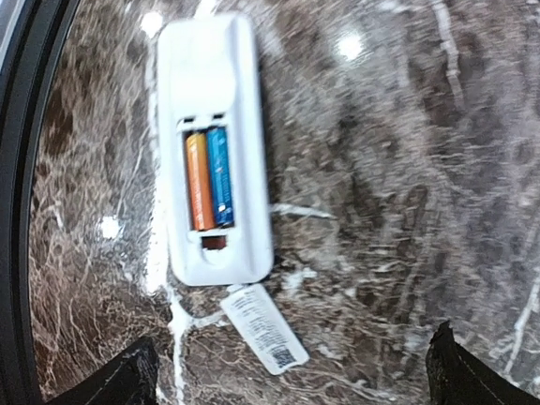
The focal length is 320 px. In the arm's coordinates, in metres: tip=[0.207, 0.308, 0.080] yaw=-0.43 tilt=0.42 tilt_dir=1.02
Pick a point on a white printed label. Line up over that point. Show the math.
White printed label: pixel (250, 310)
Where the gripper would land: (286, 291)
Gap right in the picture ≈ -0.018 m
Gap up in the picture ≈ -0.008 m
Picture right, in the arm's axes = (cos(yaw), sin(yaw)) = (cos(-0.43), sin(-0.43)) = (0.909, -0.417)
Picture up, in the arm's axes = (-sin(yaw), cos(yaw)) = (0.417, 0.909)
Move = gap right * picture right + gap up * picture up = -0.018 * (0.909, -0.417) + (-0.008) * (0.417, 0.909) = (-0.020, 0.000) m
New position = tip + move = (0.207, 0.308) + (-0.020, 0.000) = (0.187, 0.308) m
Length of the move = sqrt((-0.020)^2 + 0.000^2) = 0.02000 m
Lined up before moving (within 0.02 m)? 0.02000 >= 0.02, so no
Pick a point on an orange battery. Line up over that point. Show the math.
Orange battery: pixel (199, 179)
Where the gripper would land: (286, 291)
Gap right in the picture ≈ -0.038 m
Gap up in the picture ≈ 0.057 m
Picture right, in the arm's axes = (cos(yaw), sin(yaw)) = (cos(-0.43), sin(-0.43)) = (0.909, -0.417)
Picture up, in the arm's axes = (-sin(yaw), cos(yaw)) = (0.417, 0.909)
Move = gap right * picture right + gap up * picture up = -0.038 * (0.909, -0.417) + 0.057 * (0.417, 0.909) = (-0.011, 0.068) m
New position = tip + move = (0.207, 0.308) + (-0.011, 0.068) = (0.196, 0.376) m
Length of the move = sqrt((-0.011)^2 + 0.068^2) = 0.069 m
Lined up before moving (within 0.02 m)? 0.069 >= 0.02, so no
